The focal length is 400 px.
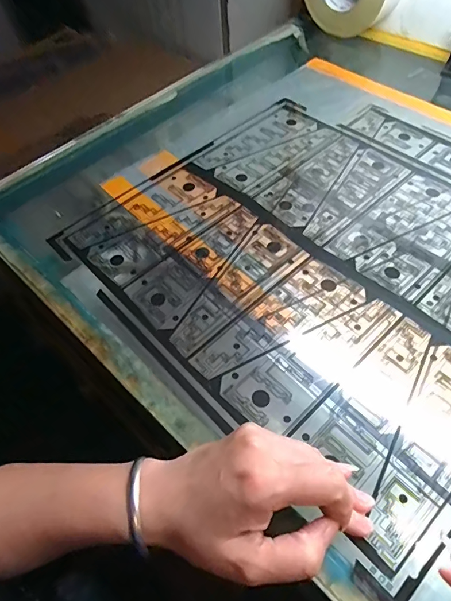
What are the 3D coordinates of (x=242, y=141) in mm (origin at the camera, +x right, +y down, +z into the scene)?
(20, -193, 488)

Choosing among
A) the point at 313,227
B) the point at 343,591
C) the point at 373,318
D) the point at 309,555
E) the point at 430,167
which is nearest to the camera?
the point at 309,555

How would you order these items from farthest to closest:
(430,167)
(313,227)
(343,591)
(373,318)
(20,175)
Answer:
(20,175), (430,167), (313,227), (373,318), (343,591)

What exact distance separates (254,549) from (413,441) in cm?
13.5

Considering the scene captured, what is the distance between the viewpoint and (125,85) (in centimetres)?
136.2

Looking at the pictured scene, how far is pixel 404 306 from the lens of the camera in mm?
340

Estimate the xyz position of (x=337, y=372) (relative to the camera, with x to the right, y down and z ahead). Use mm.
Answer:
(86, 55, 309)

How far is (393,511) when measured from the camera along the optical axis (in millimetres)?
254

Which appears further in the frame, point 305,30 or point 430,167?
point 305,30

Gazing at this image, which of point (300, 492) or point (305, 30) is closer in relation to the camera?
point (300, 492)

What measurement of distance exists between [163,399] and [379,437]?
6.26 inches

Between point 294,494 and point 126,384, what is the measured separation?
0.166 metres

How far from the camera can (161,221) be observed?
16.39 inches

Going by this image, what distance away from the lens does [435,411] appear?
0.286 m

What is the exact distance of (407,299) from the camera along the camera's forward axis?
1.129 feet

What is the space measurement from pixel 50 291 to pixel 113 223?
0.303 feet

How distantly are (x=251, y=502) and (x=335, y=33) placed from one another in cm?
70.0

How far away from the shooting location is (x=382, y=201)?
1.353 feet

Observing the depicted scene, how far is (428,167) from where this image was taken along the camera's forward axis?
44.1 cm

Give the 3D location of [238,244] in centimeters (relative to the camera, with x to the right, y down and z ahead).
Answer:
(1.2, -5.4, 39.2)

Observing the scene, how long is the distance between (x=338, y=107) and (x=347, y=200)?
0.175 m

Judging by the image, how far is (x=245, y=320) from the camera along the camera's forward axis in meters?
0.341

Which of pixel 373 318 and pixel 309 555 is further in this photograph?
pixel 373 318
